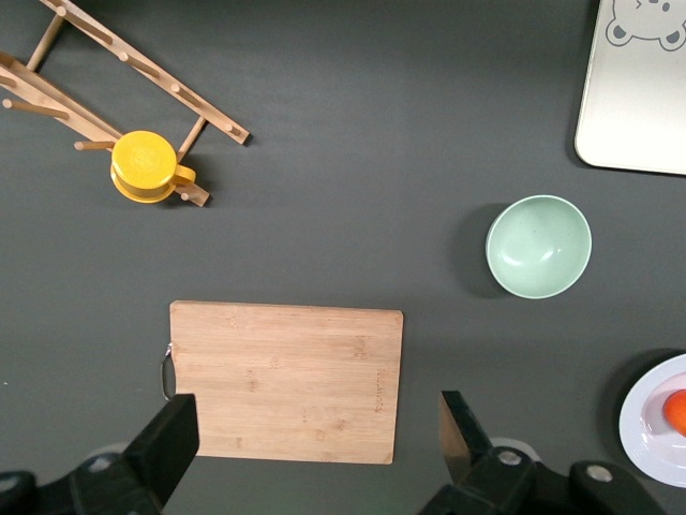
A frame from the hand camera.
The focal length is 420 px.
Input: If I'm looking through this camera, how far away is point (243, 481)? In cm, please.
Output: Looks like 64.6 cm.
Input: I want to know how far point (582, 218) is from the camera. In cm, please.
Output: Close to 52.0 cm.
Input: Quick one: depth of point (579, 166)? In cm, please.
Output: I'd estimate 56.8 cm.
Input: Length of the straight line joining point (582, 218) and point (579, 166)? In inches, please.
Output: Estimated: 3.6 in.
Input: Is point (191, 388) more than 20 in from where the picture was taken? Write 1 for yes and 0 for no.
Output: 1
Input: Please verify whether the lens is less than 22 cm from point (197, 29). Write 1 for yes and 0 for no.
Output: 0
